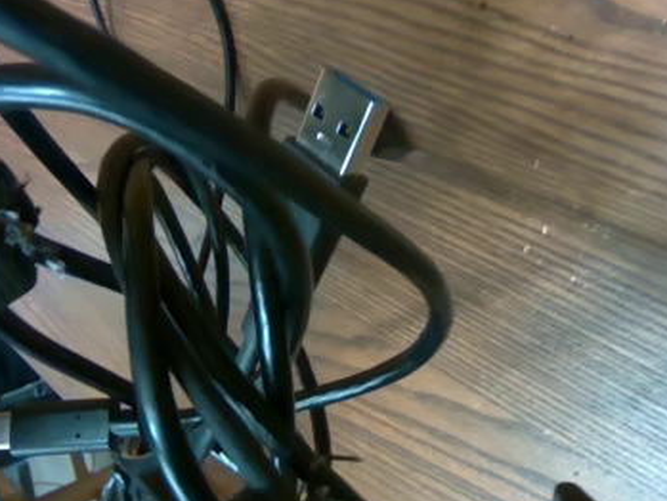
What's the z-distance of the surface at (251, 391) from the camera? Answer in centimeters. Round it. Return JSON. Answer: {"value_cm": 10}
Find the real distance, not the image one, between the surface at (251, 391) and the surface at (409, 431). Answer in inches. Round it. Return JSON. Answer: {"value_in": 8}
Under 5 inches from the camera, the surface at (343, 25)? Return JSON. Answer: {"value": false}
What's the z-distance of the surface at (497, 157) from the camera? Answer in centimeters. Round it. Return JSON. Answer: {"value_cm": 22}
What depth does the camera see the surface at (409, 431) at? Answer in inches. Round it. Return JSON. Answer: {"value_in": 11}
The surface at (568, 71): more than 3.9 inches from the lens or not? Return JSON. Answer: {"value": true}
